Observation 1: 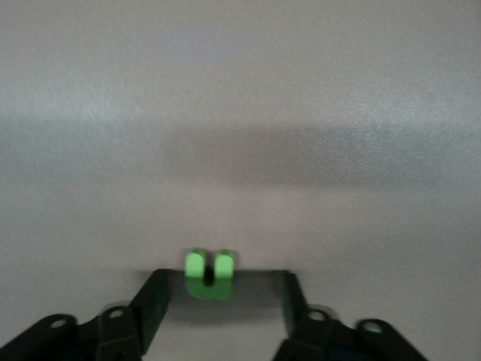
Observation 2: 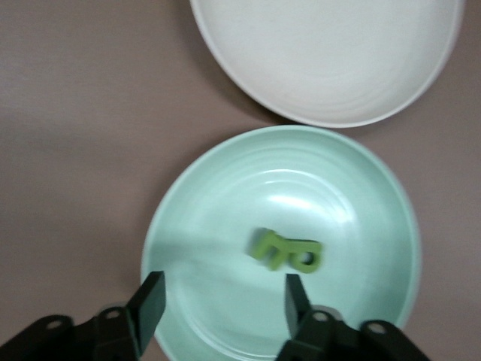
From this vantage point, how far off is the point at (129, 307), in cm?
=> About 11.9 cm
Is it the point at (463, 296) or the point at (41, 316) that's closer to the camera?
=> The point at (41, 316)
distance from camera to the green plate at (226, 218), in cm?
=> About 21.4 cm
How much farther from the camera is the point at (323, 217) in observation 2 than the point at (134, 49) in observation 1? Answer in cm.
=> 9.1 cm
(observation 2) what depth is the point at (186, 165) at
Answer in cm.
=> About 21.4 cm
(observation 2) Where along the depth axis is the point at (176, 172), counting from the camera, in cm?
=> About 21.3 cm
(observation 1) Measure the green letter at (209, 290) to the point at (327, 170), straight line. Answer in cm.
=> About 8.3 cm
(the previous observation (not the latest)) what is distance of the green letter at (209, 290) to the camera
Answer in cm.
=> About 14.3 cm
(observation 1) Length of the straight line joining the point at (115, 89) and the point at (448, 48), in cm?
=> About 16.0 cm
